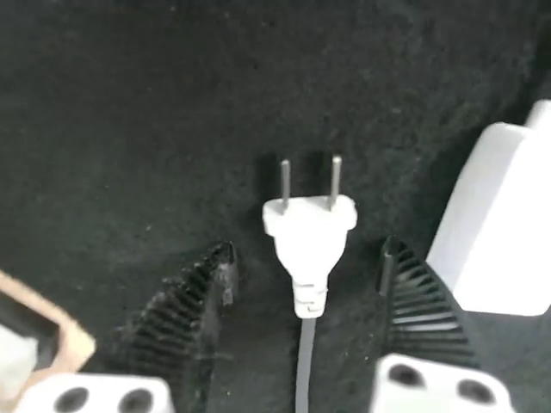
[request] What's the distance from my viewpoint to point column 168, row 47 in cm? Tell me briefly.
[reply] The camera is 9.3 centimetres from point column 168, row 47.
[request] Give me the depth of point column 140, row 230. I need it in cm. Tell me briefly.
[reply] Its depth is about 11.3 centimetres.
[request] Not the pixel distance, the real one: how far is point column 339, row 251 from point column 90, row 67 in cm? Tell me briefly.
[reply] Around 7.9 centimetres, point to point.
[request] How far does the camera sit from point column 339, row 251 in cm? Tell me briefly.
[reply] 11.1 centimetres from the camera.
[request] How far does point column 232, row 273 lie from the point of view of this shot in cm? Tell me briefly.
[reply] Roughly 11.4 centimetres.
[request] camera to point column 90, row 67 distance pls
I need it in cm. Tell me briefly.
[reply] I'd estimate 9.3 centimetres.
